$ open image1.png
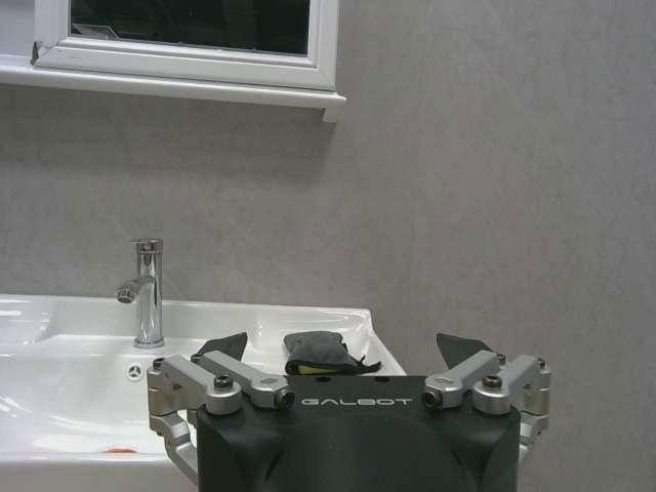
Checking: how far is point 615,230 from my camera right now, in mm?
Its depth is about 809 mm.
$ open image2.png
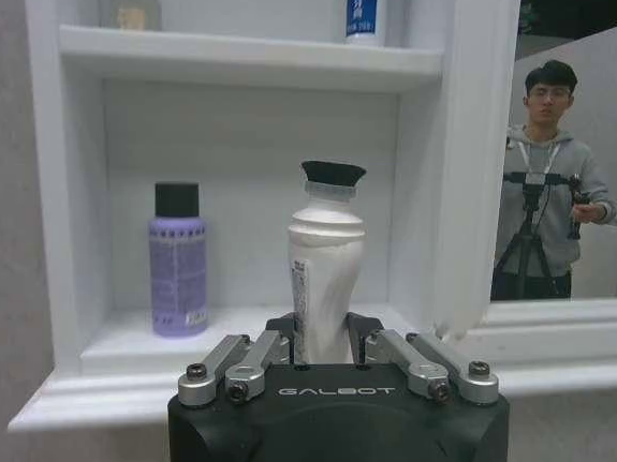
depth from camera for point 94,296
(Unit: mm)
332 mm or so.
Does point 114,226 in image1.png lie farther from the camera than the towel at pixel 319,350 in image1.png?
Yep
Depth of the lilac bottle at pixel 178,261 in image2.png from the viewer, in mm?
It's about 321 mm away.
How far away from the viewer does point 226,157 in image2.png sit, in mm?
Close to 384 mm.
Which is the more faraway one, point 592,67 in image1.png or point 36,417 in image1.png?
The more distant is point 592,67 in image1.png.
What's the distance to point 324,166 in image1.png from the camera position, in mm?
Looks like 763 mm.
